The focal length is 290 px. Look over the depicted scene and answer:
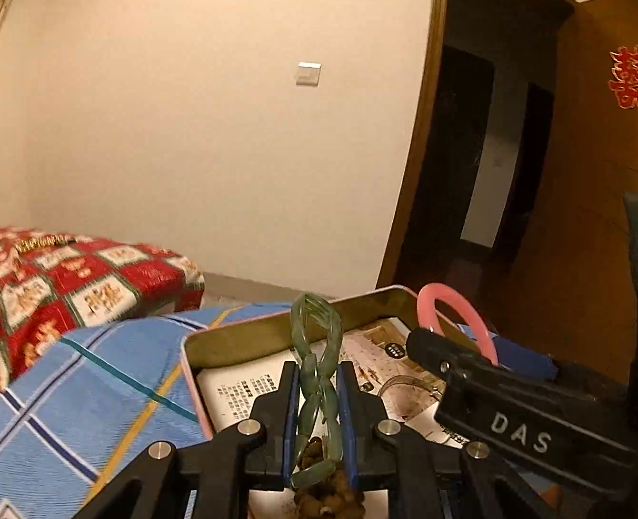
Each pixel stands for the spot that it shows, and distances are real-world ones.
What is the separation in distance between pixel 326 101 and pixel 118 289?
102.9cm

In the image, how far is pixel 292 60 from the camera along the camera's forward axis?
98.0cm

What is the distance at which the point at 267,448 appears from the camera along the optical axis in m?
0.067

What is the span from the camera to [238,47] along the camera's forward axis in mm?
963

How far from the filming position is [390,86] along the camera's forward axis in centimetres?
99.4

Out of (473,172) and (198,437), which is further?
(473,172)

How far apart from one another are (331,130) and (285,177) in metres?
0.269

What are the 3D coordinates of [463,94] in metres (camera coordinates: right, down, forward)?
(1.355, -1.623, 2.236)

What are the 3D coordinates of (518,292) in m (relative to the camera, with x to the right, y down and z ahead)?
(1.077, 0.143, 1.310)

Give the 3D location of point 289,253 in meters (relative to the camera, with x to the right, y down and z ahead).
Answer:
(-0.132, -0.026, 1.306)

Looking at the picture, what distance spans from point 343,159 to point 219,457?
3.835 feet

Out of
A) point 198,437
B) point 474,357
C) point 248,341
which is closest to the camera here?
point 474,357

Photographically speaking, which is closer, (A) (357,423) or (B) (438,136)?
(A) (357,423)

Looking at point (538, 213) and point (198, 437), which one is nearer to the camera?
point (198, 437)

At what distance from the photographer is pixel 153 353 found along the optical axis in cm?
19.4

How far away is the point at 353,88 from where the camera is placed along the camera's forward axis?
1.012 m

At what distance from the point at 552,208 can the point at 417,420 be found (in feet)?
4.813

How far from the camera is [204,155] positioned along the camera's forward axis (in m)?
1.151

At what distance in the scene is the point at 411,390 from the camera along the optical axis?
20.9 cm

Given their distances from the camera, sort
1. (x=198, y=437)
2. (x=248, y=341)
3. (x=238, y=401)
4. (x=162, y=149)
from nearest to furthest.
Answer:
(x=198, y=437)
(x=238, y=401)
(x=248, y=341)
(x=162, y=149)

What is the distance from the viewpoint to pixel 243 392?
18.5 centimetres

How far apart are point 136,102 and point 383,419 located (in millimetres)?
1546

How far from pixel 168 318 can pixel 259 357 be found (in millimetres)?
94
